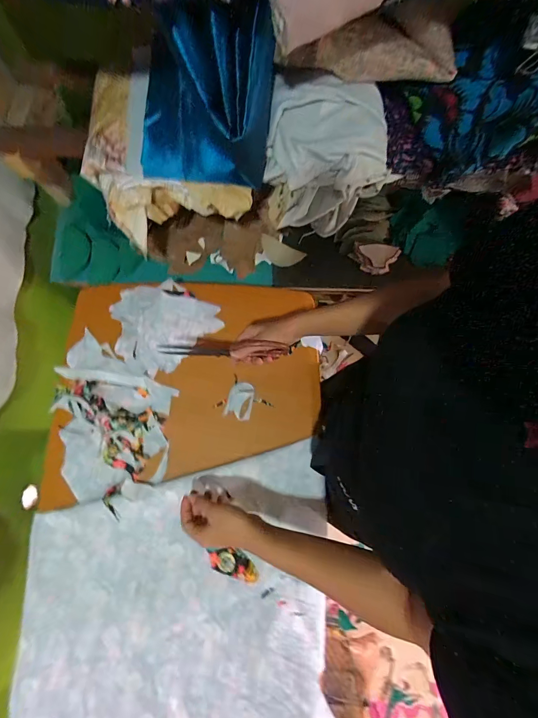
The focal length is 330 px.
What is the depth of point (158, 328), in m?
0.61
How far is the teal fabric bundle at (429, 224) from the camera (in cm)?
73.4
